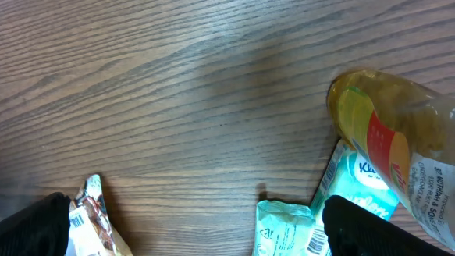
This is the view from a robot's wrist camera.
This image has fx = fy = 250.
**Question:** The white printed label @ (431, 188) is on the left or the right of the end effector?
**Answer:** right

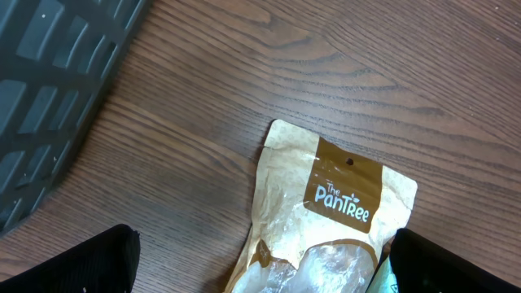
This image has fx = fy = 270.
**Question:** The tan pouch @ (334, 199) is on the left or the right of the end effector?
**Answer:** right

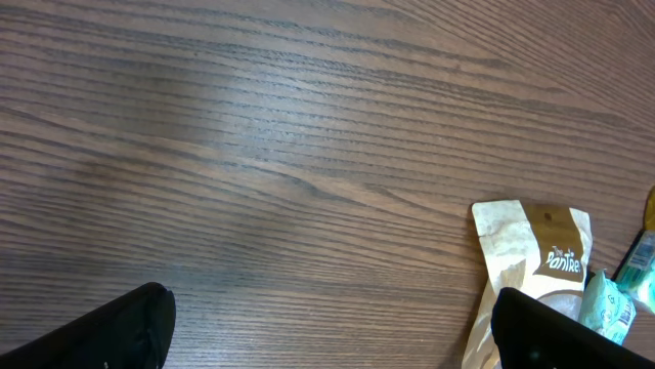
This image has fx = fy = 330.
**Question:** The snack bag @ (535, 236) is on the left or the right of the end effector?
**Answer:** right

